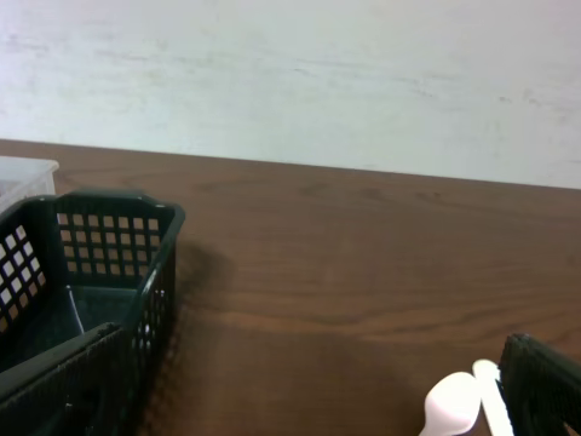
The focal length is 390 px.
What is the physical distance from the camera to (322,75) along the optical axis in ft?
1.75

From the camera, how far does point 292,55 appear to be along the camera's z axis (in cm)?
52.2

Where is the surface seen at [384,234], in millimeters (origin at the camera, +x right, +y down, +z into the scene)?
(112, 20, 462)

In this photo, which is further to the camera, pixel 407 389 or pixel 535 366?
pixel 407 389

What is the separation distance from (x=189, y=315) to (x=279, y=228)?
0.525 feet

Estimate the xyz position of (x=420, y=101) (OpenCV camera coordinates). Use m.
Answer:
(0.185, -0.165, 0.545)

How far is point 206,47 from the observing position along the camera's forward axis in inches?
20.66

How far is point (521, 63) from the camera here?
50.8 cm

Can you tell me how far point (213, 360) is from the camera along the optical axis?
298 millimetres

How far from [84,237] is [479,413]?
1.112 feet

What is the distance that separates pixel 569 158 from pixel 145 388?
25.32 inches

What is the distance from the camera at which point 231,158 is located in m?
0.62

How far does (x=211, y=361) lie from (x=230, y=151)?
0.38 m

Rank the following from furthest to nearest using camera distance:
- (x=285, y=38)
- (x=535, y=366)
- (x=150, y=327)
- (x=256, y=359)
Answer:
(x=285, y=38) > (x=256, y=359) > (x=150, y=327) > (x=535, y=366)

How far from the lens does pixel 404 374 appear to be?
293mm

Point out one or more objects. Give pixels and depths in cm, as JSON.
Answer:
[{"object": "dark container", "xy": [62, 279], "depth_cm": 34.5}]

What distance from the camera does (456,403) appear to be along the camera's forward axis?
266 mm

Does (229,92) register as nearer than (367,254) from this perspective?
No
